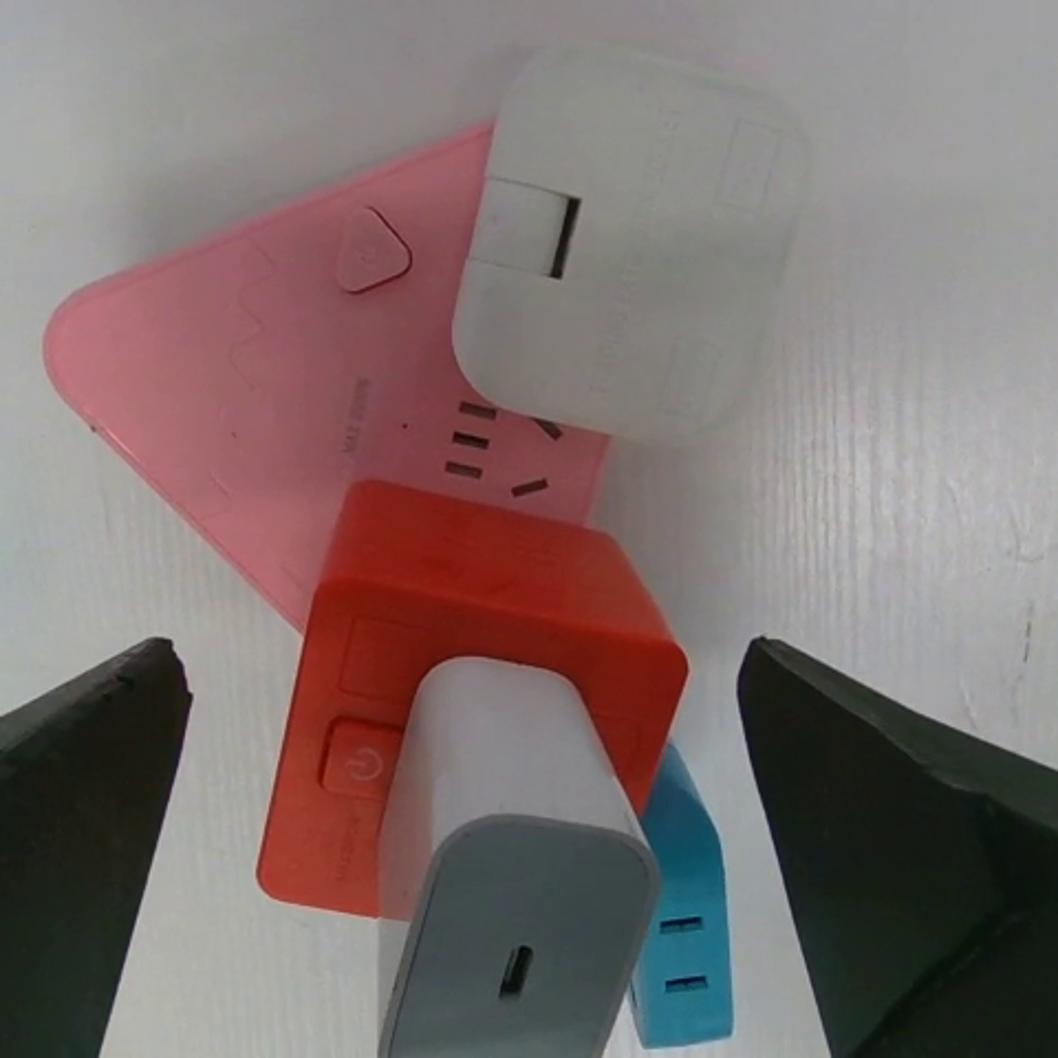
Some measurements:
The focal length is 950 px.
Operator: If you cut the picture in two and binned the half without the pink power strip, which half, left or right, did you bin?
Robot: right
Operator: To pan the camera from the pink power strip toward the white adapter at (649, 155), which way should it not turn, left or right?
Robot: left
